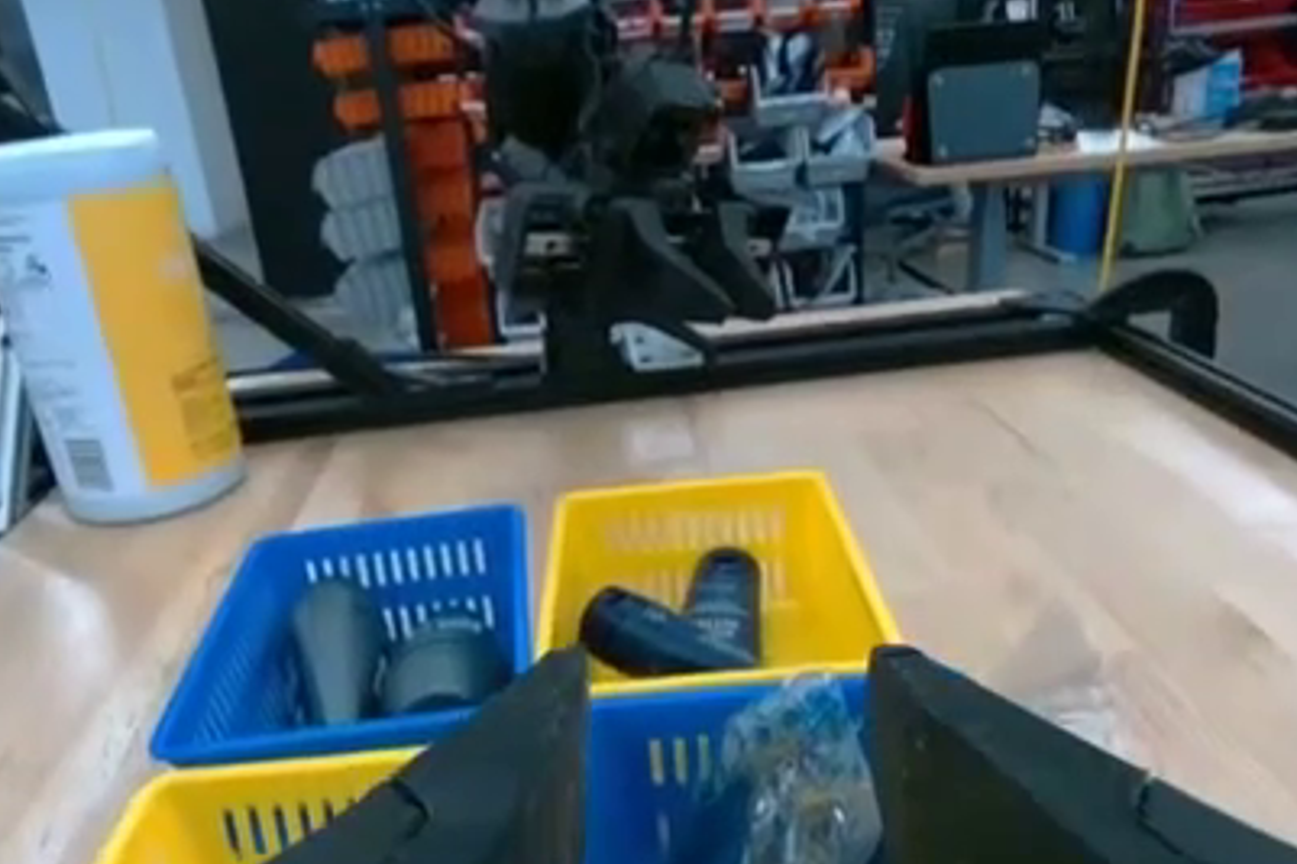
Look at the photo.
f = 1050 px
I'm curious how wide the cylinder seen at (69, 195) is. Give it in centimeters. 10.5
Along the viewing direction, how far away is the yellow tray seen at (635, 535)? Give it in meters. 0.445
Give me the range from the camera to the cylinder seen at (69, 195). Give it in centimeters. 54.1
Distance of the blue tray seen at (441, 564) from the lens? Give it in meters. 0.441
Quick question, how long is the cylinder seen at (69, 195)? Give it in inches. 8.2
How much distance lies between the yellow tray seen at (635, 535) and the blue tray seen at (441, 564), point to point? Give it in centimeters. 8.2
